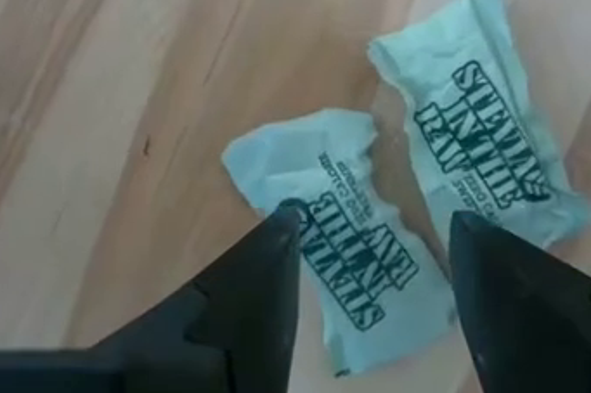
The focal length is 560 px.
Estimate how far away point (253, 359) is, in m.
0.067
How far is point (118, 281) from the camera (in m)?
0.121
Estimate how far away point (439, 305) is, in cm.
12.1
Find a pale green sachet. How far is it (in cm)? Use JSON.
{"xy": [352, 274], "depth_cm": 11.7}
